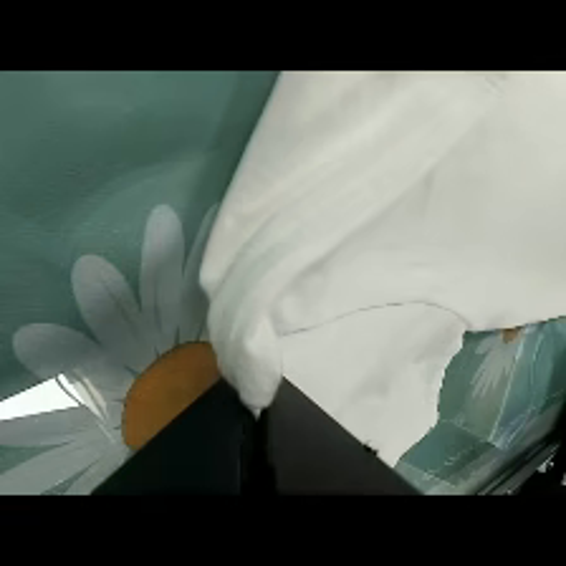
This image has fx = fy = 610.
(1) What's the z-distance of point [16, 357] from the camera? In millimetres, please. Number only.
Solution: 141
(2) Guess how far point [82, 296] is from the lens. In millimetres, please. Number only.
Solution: 147
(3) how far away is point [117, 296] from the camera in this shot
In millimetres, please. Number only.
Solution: 155
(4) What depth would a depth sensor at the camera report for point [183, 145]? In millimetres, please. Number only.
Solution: 151
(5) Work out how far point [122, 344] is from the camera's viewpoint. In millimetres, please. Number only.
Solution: 163
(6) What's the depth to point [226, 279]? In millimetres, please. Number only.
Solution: 175
